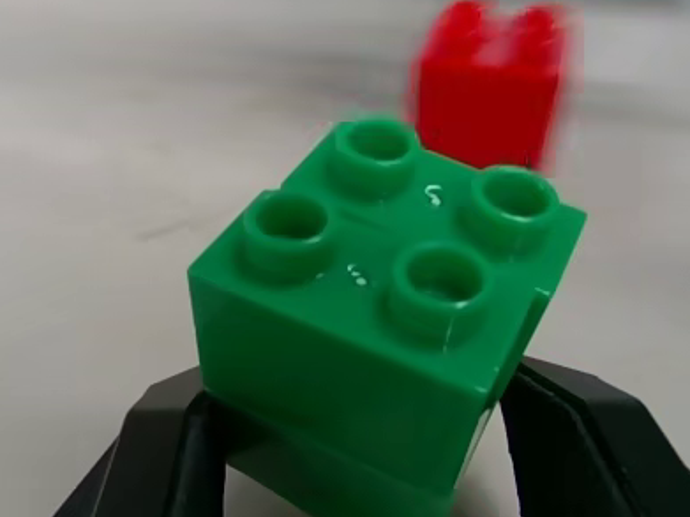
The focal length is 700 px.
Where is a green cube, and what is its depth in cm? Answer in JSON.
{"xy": [369, 302], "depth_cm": 7.4}
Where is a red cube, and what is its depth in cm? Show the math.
Location: (487, 74)
Opposite edges: (415, 71), (559, 92)
Size in the image = √((559 − 415)² + (92 − 71)²) = 146 px
Actual size ≈ 3.1 cm
Distance from the camera = focal length × actual size / size in the image = 700 × 3.1 / 146 = 14.9 cm
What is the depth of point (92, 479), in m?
0.072
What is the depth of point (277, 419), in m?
0.082
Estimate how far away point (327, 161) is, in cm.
8.7
